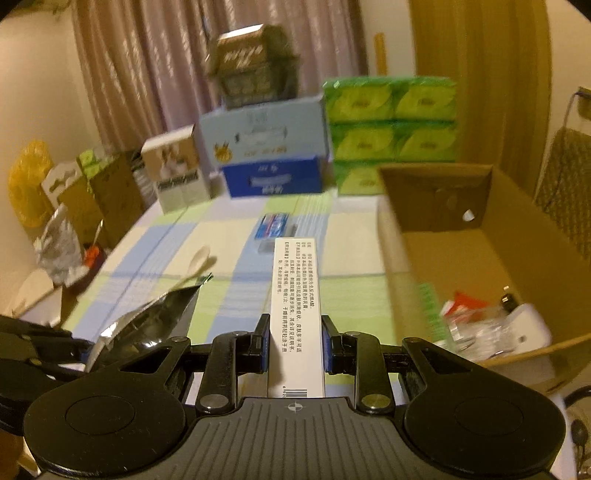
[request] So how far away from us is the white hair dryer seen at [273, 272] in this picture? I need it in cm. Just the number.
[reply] Not visible
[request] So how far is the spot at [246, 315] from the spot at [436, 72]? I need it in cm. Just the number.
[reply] 72.7
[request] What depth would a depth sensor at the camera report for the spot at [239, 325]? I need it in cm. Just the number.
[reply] 36.2
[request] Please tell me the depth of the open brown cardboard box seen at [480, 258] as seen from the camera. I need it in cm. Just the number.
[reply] 37.8
